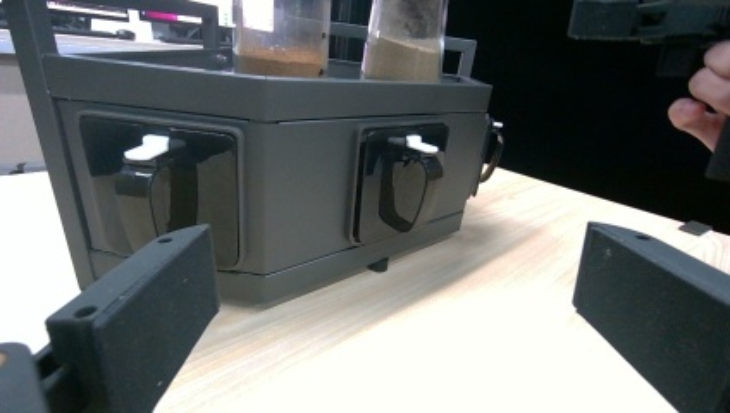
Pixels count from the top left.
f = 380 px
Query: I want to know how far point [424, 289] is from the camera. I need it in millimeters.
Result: 267 mm
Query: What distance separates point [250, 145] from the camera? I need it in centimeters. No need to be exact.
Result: 18 cm
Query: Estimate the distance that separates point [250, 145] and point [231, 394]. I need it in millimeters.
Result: 116 mm
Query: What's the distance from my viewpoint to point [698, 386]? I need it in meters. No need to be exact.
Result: 0.07 m
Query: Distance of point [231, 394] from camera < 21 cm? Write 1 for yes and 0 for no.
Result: 1
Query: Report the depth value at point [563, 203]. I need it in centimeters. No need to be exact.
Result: 49 cm
